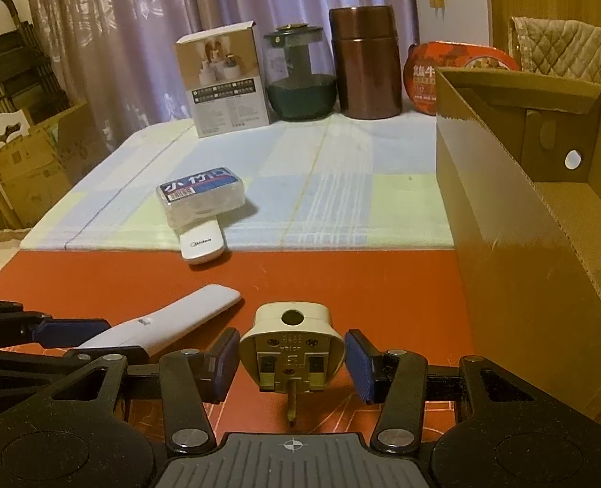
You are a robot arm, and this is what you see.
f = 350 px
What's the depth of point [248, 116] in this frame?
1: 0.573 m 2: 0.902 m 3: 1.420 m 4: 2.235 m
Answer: 1
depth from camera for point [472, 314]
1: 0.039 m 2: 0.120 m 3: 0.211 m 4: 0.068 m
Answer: 3
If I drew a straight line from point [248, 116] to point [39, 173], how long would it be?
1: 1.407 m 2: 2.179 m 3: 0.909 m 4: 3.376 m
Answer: 3
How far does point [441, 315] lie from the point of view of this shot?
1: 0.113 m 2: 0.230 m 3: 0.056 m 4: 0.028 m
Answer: 2
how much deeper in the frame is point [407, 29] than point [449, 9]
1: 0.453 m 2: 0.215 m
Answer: 1
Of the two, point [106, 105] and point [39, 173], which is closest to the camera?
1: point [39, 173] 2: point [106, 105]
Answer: 1
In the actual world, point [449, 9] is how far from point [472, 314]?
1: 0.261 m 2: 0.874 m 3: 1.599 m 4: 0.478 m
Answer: 2
